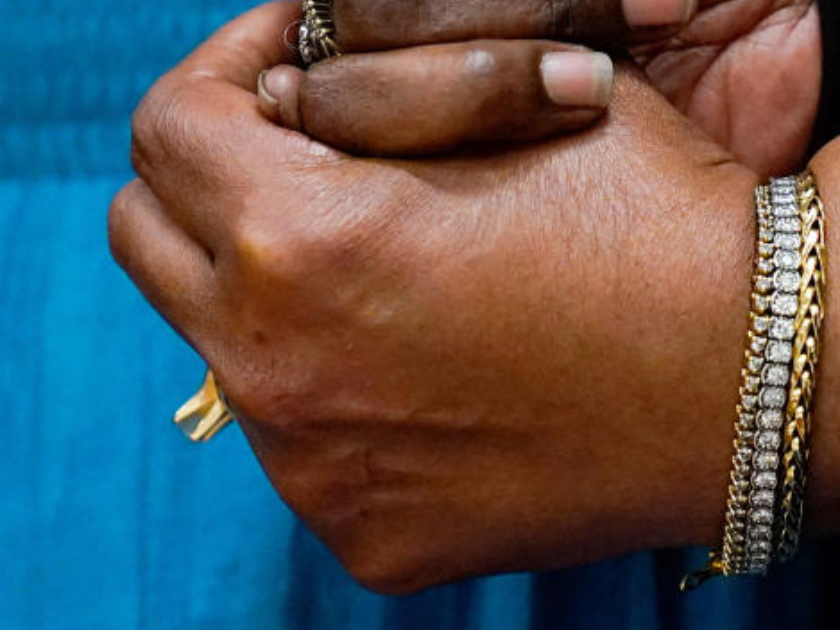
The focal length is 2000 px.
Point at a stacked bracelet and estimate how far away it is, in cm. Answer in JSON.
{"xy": [776, 385], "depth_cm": 31.2}
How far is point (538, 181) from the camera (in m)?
0.32
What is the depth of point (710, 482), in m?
0.32
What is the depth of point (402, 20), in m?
0.32
